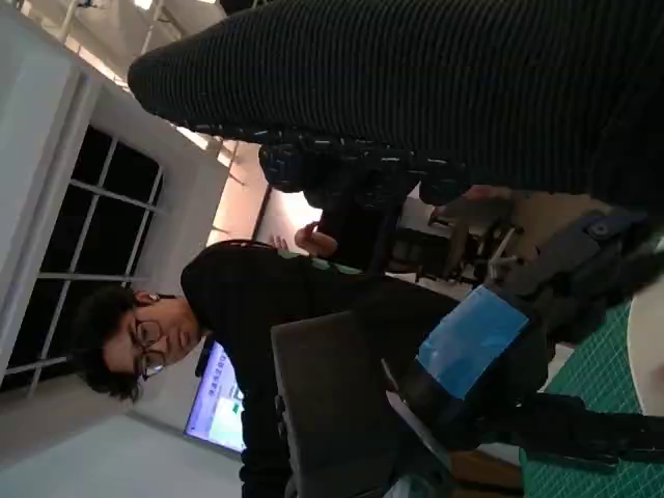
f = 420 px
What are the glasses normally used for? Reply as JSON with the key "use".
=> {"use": "helping the wearer see clearly"}
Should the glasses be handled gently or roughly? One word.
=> Gently
Pixel (277, 39) and pixel (197, 287): which is further from the camera?
=> pixel (197, 287)
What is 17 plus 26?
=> It's 43
What is the distance between the camera and pixel (264, 349)?
=> approx. 68.7 centimetres
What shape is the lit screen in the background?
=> Rectangular
Less than 100 centimetres between the lens and pixel (267, 399)? True or false?
=> true
Do you think the spot at (435, 82) or the person at (259, 301) is closer to the camera?
=> the spot at (435, 82)
